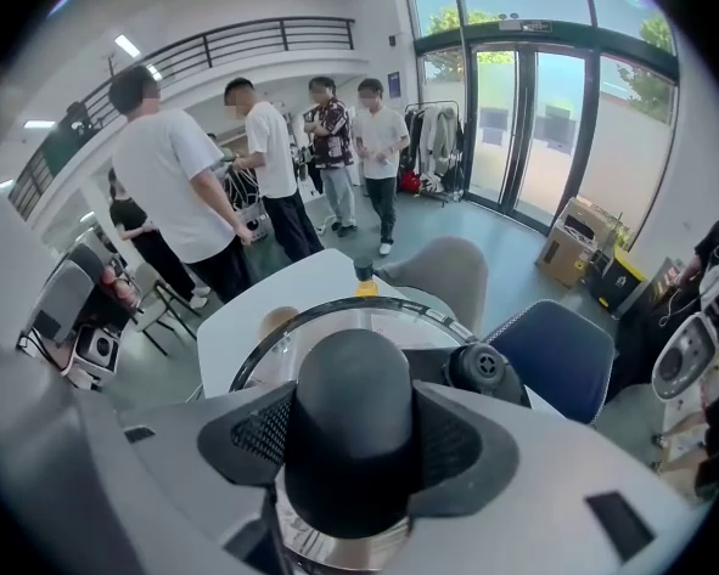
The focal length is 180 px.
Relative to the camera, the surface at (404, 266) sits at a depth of 804 millimetres.
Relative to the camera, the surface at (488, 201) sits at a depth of 2607 millimetres.
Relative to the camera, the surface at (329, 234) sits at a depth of 2603 millimetres.
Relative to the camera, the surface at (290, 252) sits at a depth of 1521 millimetres.
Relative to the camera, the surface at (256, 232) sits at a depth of 2561 millimetres.
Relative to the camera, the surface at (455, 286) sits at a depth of 638 millimetres.
